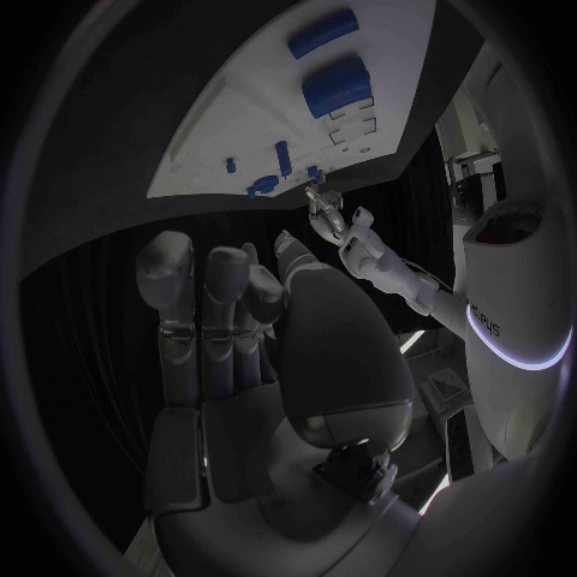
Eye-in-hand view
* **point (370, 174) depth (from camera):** 502 millimetres
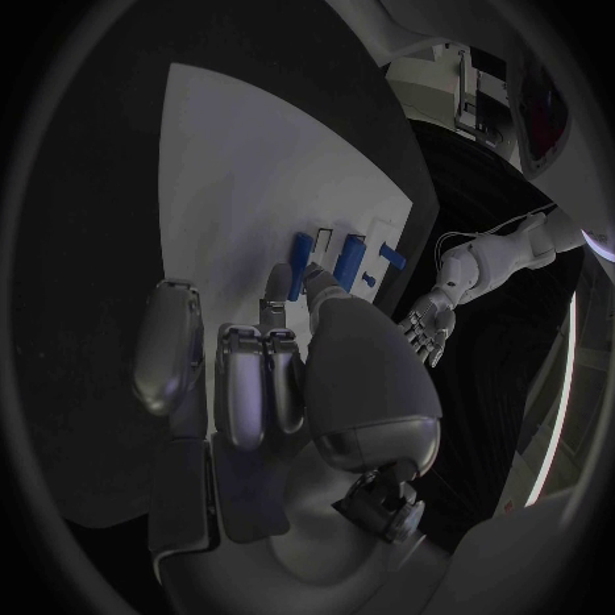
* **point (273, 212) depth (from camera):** 122 millimetres
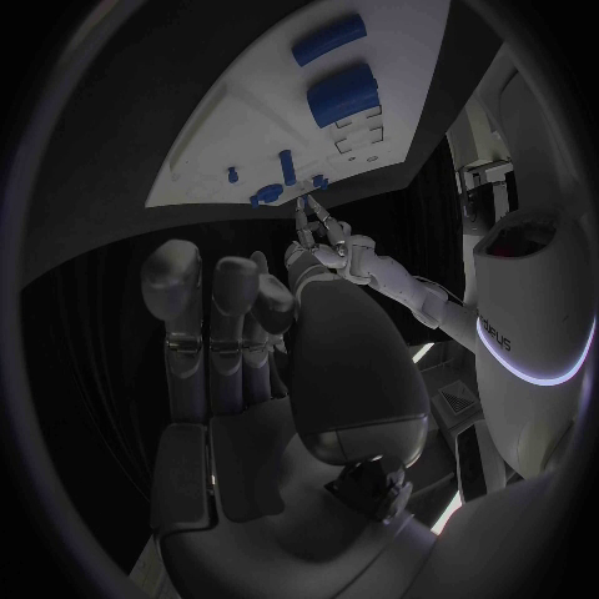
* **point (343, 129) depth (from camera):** 162 millimetres
